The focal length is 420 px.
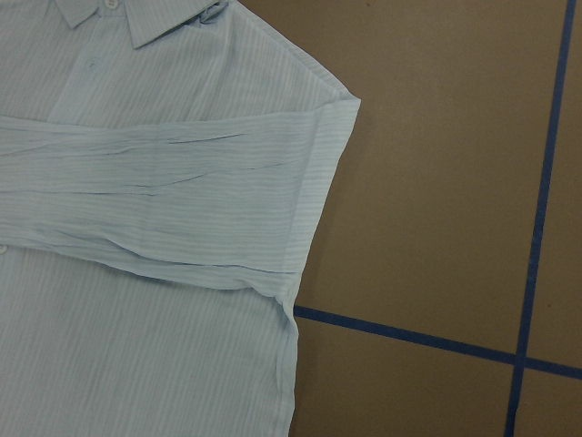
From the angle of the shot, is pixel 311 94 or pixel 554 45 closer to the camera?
pixel 311 94

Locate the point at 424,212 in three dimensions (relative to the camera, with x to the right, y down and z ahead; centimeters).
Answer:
(12.8, -0.5, 40.9)

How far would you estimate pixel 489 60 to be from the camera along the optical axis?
17.21 inches

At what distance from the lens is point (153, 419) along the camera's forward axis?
0.362 metres

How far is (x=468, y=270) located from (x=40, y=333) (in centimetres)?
39.3

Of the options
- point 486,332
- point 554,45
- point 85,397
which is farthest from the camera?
point 554,45

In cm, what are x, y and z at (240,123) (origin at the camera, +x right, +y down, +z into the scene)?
(-5.0, -9.1, 40.7)

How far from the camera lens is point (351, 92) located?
42.2 centimetres

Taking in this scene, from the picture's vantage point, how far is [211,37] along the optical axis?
411mm

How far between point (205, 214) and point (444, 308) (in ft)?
0.789

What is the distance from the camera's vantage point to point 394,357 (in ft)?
1.270

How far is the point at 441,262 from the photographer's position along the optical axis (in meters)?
0.403

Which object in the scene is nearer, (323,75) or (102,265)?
(102,265)

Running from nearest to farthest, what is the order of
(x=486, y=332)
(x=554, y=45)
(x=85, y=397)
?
(x=85, y=397), (x=486, y=332), (x=554, y=45)

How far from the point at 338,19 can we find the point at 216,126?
0.555ft

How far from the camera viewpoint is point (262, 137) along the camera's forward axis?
0.406m

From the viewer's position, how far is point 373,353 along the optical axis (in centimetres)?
38.6

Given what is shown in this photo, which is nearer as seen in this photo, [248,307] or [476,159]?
[248,307]

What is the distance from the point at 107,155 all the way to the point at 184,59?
0.118 metres

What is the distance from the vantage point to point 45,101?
0.396m

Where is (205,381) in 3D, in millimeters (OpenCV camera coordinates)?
(-77, 145, 371)

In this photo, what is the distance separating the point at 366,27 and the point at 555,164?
9.32 inches

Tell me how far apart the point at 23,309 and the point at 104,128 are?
177 millimetres
